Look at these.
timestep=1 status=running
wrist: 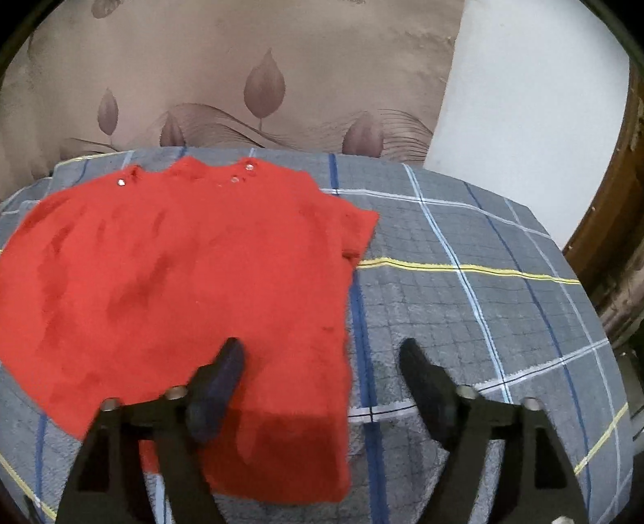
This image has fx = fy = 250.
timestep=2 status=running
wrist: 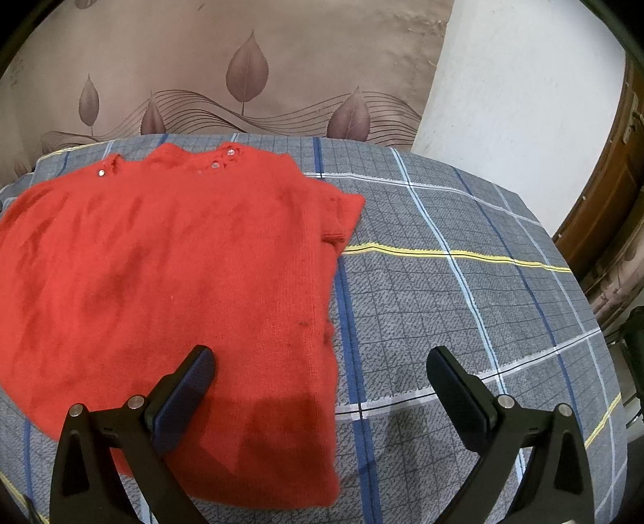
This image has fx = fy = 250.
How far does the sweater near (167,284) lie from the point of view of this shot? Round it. 0.12 meters
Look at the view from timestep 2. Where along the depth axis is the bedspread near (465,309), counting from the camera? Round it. 0.16 meters
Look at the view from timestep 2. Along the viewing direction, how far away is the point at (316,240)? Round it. 0.15 meters
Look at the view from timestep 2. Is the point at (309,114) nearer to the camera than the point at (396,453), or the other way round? The point at (396,453)
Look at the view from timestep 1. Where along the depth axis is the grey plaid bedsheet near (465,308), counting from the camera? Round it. 0.17 meters
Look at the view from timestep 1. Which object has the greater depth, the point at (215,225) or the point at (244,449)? The point at (215,225)
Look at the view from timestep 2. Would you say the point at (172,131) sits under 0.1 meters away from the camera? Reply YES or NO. NO
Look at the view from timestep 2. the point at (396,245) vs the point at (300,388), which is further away The point at (396,245)
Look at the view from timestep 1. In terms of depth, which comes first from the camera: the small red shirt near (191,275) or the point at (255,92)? The small red shirt near (191,275)
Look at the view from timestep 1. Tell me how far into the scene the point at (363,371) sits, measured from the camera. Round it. 0.13 meters
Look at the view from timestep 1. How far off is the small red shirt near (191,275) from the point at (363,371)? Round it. 0.12 meters
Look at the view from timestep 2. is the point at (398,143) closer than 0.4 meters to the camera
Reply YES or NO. YES
